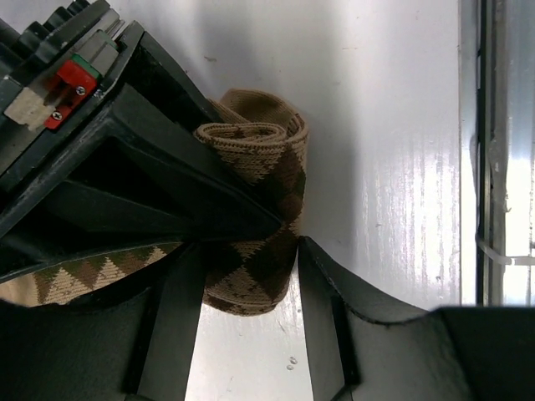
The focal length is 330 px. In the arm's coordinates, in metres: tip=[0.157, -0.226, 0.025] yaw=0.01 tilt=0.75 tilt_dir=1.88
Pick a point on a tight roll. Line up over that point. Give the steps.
Tight roll: pixel (260, 159)
Where the gripper would land: (253, 241)
Gap right in the picture ≈ 0.009 m
Gap up in the picture ≈ 0.038 m
Picture right, in the arm's axes = (cos(yaw), sin(yaw)) = (cos(0.01), sin(0.01)) = (1.000, 0.010)
Picture up, in the arm's axes = (-sin(yaw), cos(yaw)) = (-0.010, 1.000)
Move = gap right × picture right + gap up × picture up = 0.009 × (1.000, 0.010) + 0.038 × (-0.010, 1.000) = (0.009, 0.038) m
Target = tip + move = (0.157, -0.226) + (0.009, 0.038) = (0.166, -0.188) m
Length of the move = √(0.009² + 0.038²) = 0.039 m
Lined up before moving (within 0.02 m)? 0.039 ≥ 0.02, so no
